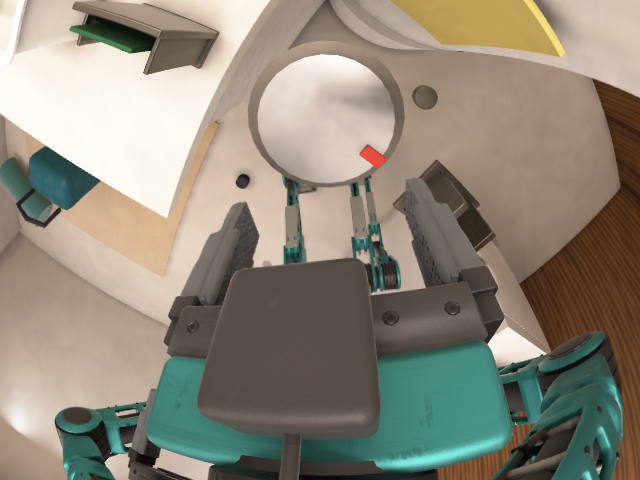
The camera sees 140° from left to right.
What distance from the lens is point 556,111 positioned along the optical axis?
0.94 metres

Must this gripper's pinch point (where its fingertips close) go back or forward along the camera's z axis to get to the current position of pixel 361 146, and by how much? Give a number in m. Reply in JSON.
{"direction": "forward", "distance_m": 0.118}

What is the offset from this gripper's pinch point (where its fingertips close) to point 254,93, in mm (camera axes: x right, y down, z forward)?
(-77, -143, 96)

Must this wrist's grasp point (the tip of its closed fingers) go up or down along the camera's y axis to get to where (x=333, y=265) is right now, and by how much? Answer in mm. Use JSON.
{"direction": "down", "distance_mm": 24}

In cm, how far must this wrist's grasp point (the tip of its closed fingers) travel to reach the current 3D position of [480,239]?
24.1

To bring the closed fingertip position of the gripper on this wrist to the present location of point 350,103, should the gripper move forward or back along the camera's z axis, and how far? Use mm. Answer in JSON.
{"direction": "forward", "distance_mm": 87}

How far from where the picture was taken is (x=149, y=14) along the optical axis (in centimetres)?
14.1

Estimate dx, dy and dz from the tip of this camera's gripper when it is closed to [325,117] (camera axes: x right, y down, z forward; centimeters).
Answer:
(0.1, -10.9, 9.8)

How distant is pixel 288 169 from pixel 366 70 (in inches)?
5.57

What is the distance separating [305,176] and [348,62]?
13.9 cm

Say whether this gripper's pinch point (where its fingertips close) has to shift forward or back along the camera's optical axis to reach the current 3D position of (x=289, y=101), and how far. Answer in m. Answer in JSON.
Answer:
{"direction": "forward", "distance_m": 0.087}

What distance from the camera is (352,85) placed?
0.23 meters

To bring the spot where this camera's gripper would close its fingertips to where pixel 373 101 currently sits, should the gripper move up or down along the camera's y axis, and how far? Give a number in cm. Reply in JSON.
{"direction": "up", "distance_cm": 12.4}

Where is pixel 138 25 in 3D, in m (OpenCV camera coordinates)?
(-0.136, -0.161, 0.115)

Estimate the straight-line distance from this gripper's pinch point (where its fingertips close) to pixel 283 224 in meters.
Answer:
1.40

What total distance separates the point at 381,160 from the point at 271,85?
144 millimetres

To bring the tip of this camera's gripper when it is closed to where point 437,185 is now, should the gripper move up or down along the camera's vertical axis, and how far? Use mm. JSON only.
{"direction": "up", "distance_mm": 50}

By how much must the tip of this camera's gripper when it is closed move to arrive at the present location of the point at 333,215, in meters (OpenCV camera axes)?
(0.072, -0.121, 1.331)

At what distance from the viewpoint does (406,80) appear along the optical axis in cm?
98.8

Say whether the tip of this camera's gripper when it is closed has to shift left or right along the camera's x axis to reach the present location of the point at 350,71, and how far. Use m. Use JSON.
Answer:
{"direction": "right", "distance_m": 0.026}
